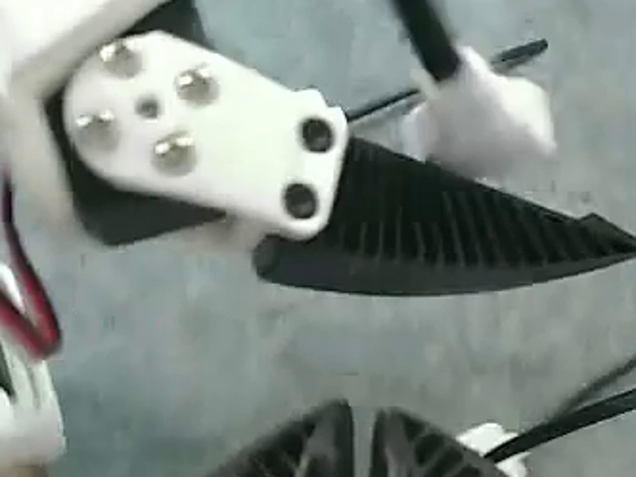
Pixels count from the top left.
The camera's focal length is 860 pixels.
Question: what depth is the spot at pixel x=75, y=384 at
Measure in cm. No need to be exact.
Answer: 35 centimetres

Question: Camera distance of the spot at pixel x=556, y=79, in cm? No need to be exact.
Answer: 45 centimetres

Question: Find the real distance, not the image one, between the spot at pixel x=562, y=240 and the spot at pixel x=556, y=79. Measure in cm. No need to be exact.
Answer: 33 centimetres

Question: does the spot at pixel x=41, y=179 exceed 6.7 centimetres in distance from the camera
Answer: yes

